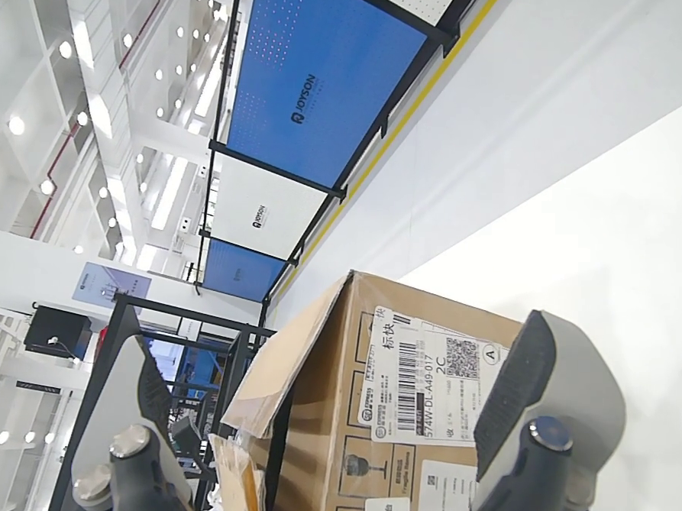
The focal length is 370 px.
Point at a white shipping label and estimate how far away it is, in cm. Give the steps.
Location: (431, 383)
Edge pixels: (405, 443), (442, 328)
Span in the image = √((442 - 405)² + (443 - 328)²) = 121 px
Real span ≈ 7.7 cm
Distance from the camera = focal length · real span / span in the image = 370 · 7.7 / 121 = 23.5 cm
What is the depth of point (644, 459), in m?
0.202
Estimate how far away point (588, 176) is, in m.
0.283
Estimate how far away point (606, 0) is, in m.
1.015
